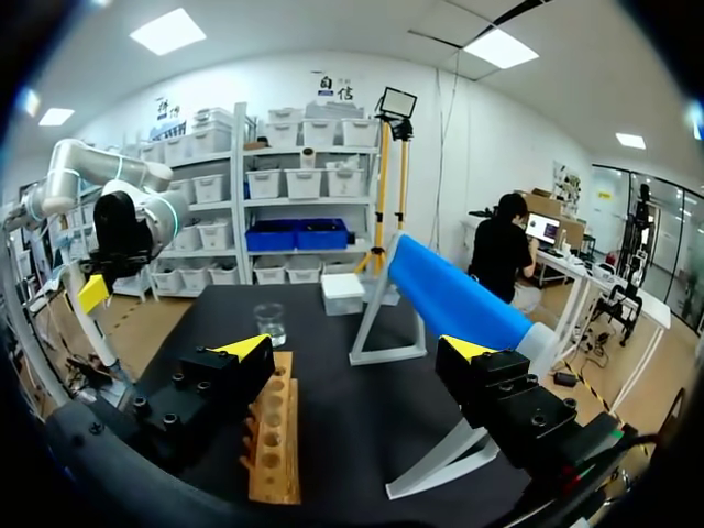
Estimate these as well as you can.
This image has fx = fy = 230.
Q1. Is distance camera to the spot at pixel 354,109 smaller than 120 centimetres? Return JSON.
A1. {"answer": false}

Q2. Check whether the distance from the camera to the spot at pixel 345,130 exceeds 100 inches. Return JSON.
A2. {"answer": false}

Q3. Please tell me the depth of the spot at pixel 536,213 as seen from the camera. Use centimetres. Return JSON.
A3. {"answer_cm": 159.1}

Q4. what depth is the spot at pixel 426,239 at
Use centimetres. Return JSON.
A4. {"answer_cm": 264.3}

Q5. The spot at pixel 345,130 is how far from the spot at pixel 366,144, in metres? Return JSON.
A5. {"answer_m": 0.208}

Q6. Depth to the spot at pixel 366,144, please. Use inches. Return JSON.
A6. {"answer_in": 68.2}

